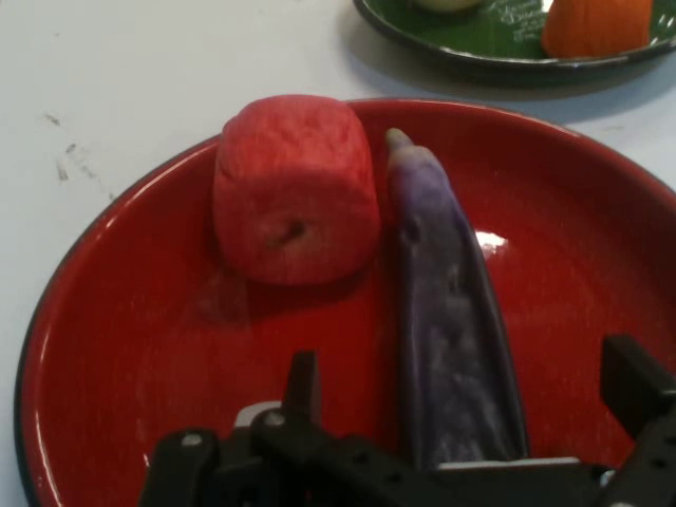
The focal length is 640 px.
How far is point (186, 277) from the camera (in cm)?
26.4
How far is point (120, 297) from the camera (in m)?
0.245
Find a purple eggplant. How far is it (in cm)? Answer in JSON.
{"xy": [461, 398], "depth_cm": 18.7}
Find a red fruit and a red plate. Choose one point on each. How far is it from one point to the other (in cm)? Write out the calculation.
Red fruit: pixel (297, 217), depth: about 23.5 cm
Red plate: pixel (151, 342), depth: about 24.3 cm
Gap across the image: about 7.3 cm
Depth gap = 24.3 - 23.5 = 0.8 cm
Straight-line distance = sqrt(gap across the image^2 + depth gap^2) = sqrt(7.3^2 + 0.8^2) = 7.3 cm
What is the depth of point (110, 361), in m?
0.230
